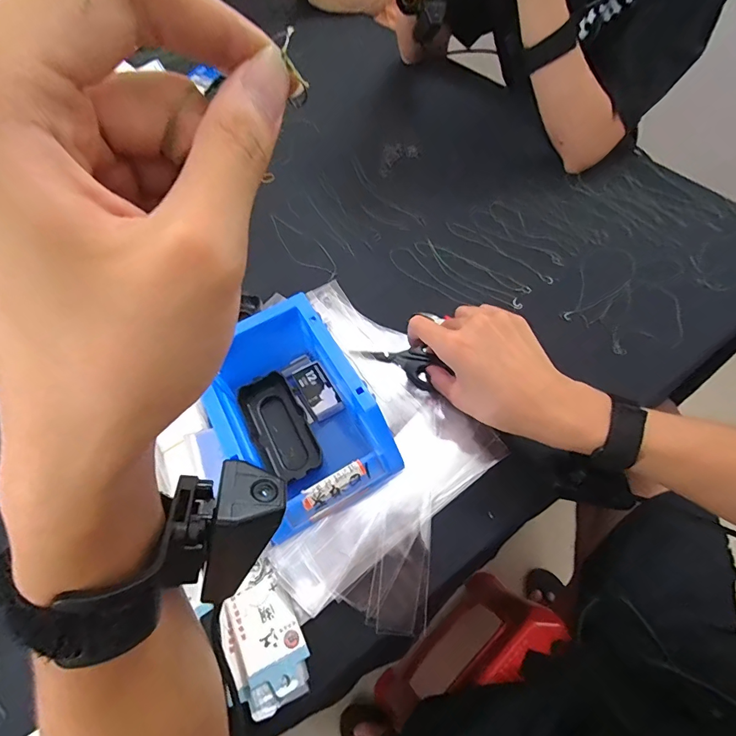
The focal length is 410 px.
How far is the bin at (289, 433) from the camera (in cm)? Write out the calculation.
Edge pixels: (239, 322), (342, 503)
Actual size ≈ 19.7 cm
Apparent size = √((342 - 239)² + (503 - 322)²) = 208 px
Depth = focal length × actual size / apparent size = 410 × 19.7 / 208 = 38.8 cm
